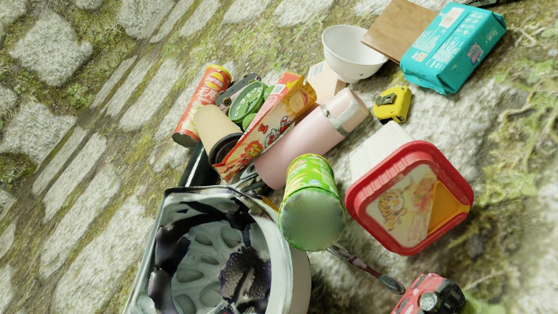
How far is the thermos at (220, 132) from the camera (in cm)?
87.8
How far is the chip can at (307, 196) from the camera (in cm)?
56.1
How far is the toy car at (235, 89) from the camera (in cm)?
106.6
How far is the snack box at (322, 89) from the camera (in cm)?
81.4
